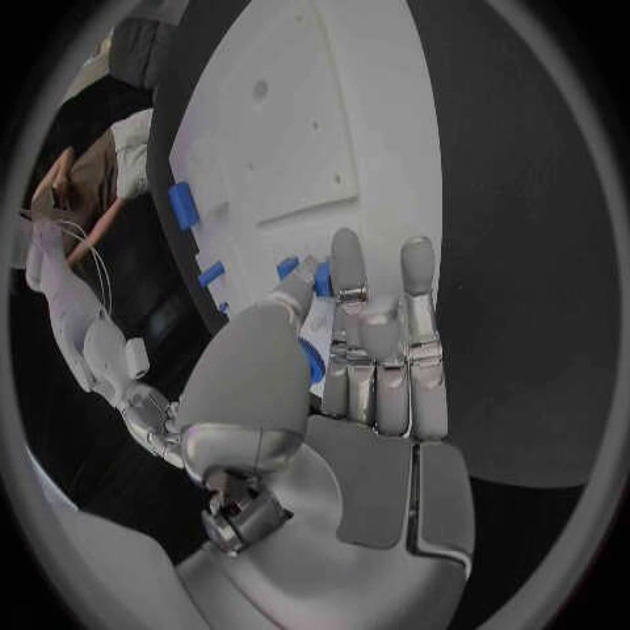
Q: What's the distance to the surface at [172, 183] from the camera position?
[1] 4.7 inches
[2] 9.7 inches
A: [2] 9.7 inches
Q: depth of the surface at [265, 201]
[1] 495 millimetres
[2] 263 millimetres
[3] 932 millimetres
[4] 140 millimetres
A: [4] 140 millimetres
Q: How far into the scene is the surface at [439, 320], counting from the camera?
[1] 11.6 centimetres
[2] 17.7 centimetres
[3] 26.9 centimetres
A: [1] 11.6 centimetres
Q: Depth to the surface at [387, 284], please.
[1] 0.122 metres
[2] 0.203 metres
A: [1] 0.122 metres
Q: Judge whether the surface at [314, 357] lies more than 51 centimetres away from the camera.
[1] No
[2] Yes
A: [1] No
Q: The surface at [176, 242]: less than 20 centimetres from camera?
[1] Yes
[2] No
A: [2] No
